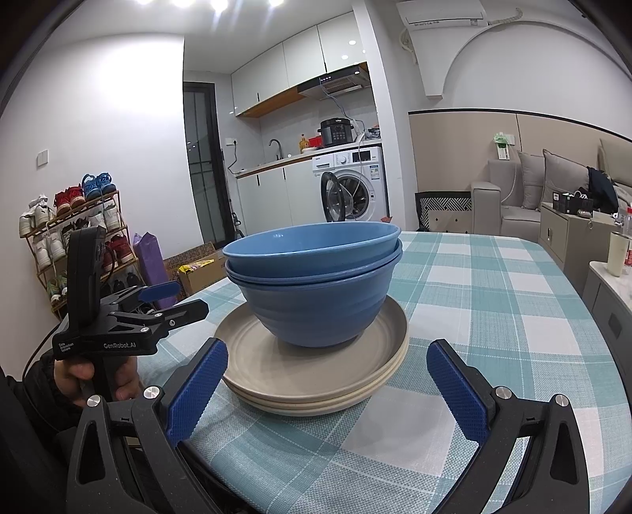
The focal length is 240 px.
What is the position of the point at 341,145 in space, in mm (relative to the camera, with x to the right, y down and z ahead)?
(110, -1040, 1779)

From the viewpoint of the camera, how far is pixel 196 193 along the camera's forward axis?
7.465 feet

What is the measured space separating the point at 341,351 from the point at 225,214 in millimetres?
2774

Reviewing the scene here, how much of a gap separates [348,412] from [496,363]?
150mm

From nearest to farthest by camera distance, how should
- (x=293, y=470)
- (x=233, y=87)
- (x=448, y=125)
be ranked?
1. (x=293, y=470)
2. (x=448, y=125)
3. (x=233, y=87)

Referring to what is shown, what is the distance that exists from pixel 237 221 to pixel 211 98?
5.265 ft

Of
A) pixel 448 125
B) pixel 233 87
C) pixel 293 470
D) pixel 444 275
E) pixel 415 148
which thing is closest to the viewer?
pixel 293 470

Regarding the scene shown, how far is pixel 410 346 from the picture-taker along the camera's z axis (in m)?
0.236

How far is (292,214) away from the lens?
7.794 feet

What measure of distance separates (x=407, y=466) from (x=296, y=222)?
2391mm

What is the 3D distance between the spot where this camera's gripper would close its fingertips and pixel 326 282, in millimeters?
41

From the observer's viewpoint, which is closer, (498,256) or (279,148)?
(498,256)

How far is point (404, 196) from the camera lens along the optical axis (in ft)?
5.582

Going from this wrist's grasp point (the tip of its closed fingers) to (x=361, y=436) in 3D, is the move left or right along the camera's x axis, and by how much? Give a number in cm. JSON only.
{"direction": "right", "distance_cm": 2.4}

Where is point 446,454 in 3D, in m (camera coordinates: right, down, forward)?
(0.082, 0.125, 0.117)

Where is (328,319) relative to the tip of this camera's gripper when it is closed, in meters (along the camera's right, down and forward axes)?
(-0.001, -0.003, 0.049)

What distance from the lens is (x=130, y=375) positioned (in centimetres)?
16.3

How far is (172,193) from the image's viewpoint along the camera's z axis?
4.843 feet

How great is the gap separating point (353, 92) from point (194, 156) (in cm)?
183.5

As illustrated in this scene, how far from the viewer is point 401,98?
1.603 meters

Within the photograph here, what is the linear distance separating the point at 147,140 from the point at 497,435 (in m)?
2.068

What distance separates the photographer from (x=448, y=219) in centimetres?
201.5

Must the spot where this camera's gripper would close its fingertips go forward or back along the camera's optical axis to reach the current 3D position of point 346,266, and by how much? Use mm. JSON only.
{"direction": "forward", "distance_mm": 27}

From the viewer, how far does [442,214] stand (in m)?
2.025

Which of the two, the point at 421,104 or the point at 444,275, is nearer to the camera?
the point at 444,275

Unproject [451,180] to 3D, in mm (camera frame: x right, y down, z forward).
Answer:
(1107, -831, 1859)
